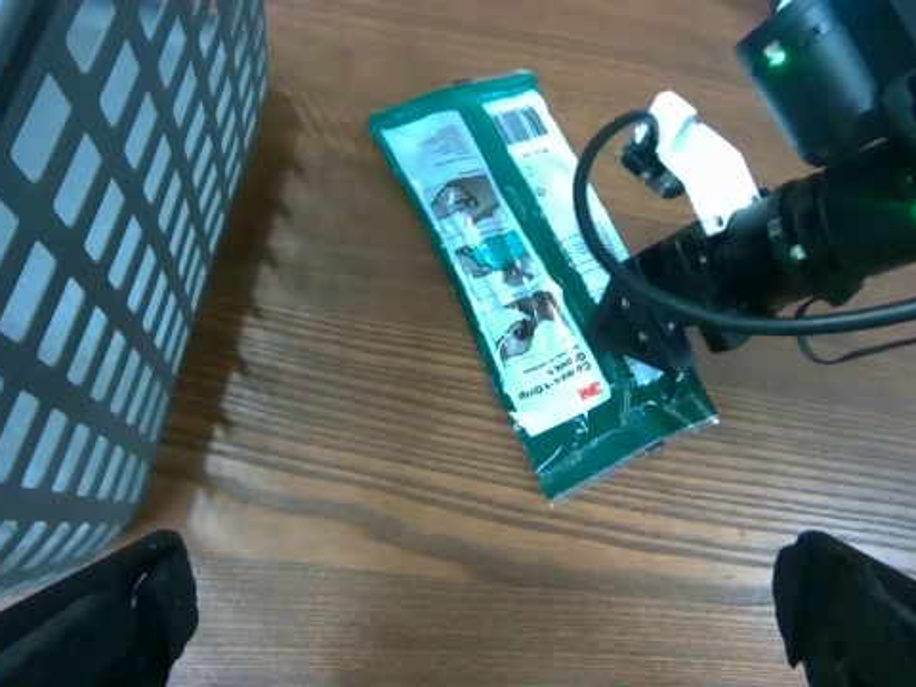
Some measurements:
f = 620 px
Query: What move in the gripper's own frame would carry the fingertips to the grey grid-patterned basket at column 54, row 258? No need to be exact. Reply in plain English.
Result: The TCP reaches the grey grid-patterned basket at column 54, row 258 after a tool-frame translation of 14 cm to the left, 1 cm up and 11 cm forward.
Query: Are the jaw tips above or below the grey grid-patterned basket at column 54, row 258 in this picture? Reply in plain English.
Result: In the picture, the jaw tips are below the grey grid-patterned basket at column 54, row 258.
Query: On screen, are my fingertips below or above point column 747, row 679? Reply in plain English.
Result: In the picture, the fingertips are above point column 747, row 679.
